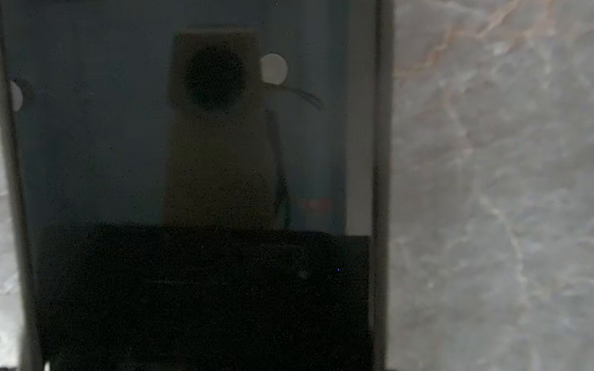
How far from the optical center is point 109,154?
77 mm

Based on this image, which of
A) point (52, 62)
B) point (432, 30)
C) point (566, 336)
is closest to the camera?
point (52, 62)

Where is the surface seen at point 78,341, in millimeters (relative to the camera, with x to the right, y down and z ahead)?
(-47, 32, 83)

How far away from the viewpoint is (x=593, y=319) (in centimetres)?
11.4

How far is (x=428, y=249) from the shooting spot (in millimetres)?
102

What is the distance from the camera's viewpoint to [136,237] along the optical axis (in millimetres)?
82

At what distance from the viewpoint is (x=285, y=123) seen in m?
0.08

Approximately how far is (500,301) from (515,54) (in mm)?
51

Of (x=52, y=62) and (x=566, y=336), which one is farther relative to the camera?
(x=566, y=336)

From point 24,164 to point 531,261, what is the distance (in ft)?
0.37

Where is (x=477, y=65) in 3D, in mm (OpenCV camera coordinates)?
(36, -24, 95)

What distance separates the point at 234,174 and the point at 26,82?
0.04m

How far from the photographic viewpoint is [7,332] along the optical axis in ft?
0.28

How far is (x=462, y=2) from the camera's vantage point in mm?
92

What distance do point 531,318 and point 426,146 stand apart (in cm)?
4.6

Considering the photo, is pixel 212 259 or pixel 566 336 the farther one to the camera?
pixel 566 336

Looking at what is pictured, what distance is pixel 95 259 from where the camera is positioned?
81 millimetres

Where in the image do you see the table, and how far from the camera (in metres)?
[590,232], 0.109 metres
